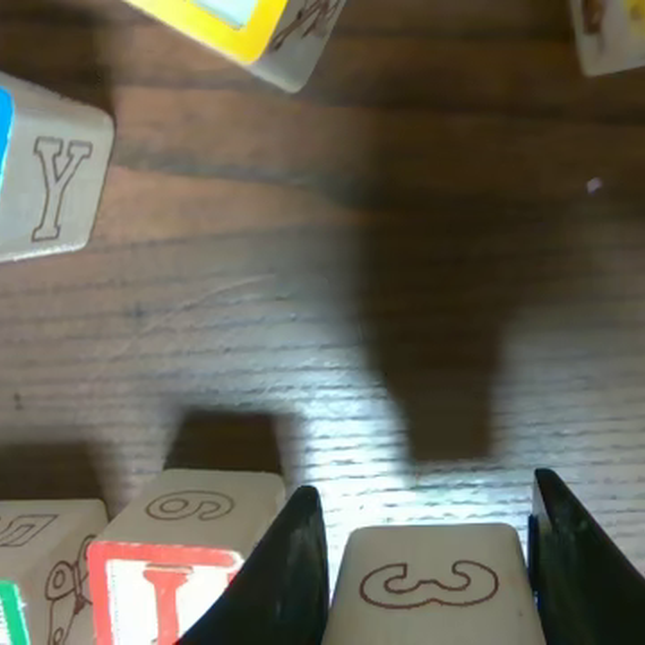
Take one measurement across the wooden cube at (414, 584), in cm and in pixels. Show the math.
True span ≈ 2.8 cm
Edges: (337, 584), (527, 584)
Apparent span = 527 − 337 = 190 px
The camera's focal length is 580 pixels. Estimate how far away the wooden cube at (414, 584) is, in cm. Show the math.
Distance from the camera = focal length × true span ÷ apparent span = 580 × 2.8 ÷ 190 = 8.5 cm
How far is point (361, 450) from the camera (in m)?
0.133
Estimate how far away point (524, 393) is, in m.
0.128
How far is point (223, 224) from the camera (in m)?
0.124
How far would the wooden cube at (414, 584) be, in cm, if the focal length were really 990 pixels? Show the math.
Distance from the camera = focal length × true span ÷ apparent span = 990 × 2.8 ÷ 190 = 14.6 cm
